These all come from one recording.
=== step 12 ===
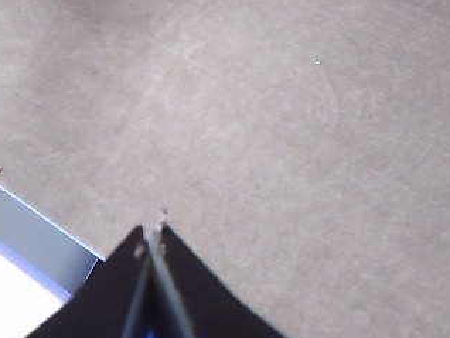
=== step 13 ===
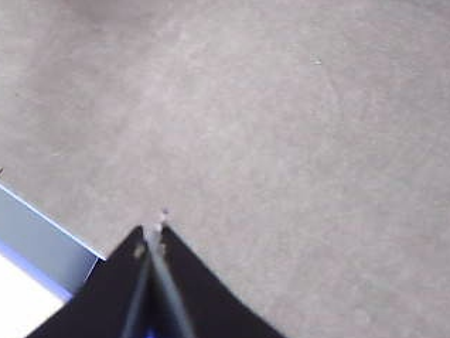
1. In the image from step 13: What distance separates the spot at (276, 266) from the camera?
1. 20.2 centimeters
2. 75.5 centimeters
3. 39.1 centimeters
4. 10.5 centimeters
3. 39.1 centimeters
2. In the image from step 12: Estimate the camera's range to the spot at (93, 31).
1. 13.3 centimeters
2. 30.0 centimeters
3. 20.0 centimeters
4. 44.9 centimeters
4. 44.9 centimeters
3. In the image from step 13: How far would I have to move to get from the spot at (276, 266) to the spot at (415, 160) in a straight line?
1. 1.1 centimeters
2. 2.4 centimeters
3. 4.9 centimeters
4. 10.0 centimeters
4. 10.0 centimeters
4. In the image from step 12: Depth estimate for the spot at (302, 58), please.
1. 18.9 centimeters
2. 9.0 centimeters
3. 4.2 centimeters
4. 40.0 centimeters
4. 40.0 centimeters
